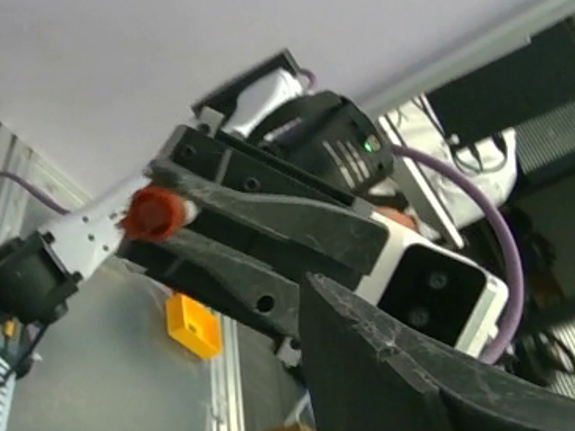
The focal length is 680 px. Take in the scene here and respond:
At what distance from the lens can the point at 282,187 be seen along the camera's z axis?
11.56 inches

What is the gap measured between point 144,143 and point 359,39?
0.316 metres

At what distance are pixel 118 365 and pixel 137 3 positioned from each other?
1.533ft

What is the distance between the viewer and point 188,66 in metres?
0.858

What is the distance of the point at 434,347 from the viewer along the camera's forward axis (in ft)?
0.323

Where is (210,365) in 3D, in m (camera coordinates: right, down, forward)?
(-0.127, 0.245, 1.110)

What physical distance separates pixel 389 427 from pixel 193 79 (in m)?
0.819

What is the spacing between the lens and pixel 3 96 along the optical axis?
0.841 meters

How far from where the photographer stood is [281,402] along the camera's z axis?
4.263 ft

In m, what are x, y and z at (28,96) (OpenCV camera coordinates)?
(-0.341, -0.158, 0.848)

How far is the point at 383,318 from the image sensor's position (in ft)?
0.361

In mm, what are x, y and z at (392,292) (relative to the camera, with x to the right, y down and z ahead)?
(45, 34, 320)

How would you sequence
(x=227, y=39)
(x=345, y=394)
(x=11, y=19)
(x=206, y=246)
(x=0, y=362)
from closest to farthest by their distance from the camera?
(x=345, y=394)
(x=206, y=246)
(x=0, y=362)
(x=11, y=19)
(x=227, y=39)

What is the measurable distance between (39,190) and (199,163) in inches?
26.06

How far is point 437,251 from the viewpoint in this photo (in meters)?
0.316

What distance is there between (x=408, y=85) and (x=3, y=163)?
0.541 m

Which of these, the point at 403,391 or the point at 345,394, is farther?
the point at 345,394

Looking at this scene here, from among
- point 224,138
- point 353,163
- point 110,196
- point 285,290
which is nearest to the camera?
point 285,290

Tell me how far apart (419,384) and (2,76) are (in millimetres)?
854

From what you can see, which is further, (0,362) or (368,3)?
(368,3)

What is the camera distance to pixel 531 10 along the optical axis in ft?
2.882

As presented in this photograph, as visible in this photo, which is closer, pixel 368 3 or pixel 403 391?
pixel 403 391

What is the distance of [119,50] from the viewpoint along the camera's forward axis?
0.826 m
